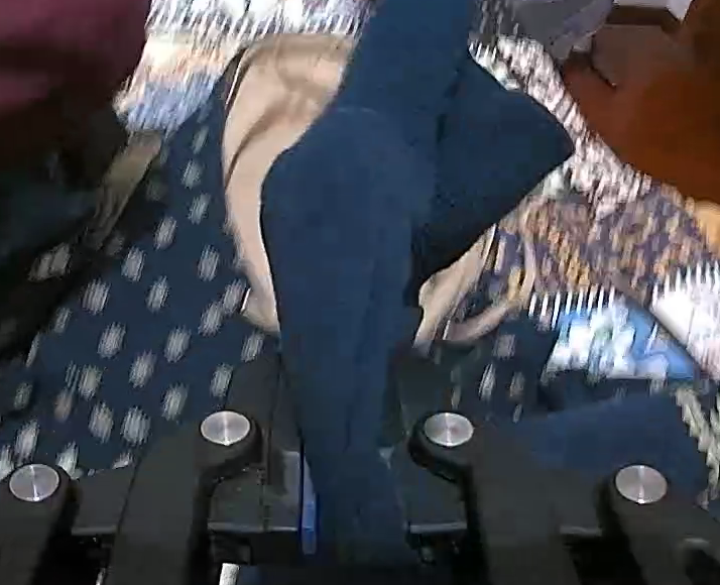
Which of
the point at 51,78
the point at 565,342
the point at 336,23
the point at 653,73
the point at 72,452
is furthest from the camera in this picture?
the point at 653,73

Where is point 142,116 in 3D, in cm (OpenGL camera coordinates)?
(-15.3, 11.9, -39.9)

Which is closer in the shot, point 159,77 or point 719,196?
point 159,77

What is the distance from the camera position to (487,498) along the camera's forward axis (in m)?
0.08

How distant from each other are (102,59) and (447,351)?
8.72 inches

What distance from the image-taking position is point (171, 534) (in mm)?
68

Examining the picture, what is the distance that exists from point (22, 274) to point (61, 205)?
0.05 m

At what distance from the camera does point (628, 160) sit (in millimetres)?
1415

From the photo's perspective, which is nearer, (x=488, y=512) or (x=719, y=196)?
(x=488, y=512)

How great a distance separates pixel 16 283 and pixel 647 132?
163.3cm

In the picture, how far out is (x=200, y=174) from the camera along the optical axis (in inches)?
13.17

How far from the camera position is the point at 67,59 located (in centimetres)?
18.7

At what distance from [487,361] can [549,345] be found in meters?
0.04

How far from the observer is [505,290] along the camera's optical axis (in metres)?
0.41

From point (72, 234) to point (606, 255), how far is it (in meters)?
0.38

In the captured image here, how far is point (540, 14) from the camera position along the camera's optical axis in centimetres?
135.8

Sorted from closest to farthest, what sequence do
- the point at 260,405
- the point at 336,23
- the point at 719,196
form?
the point at 260,405, the point at 336,23, the point at 719,196

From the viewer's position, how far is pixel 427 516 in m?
0.08

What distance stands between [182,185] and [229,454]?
0.889ft

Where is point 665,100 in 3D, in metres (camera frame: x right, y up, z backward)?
(0.943, 0.542, -1.657)

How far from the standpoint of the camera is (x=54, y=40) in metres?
0.18

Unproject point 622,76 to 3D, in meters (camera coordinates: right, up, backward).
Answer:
(0.805, 0.618, -1.661)

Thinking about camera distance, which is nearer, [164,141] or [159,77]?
[164,141]
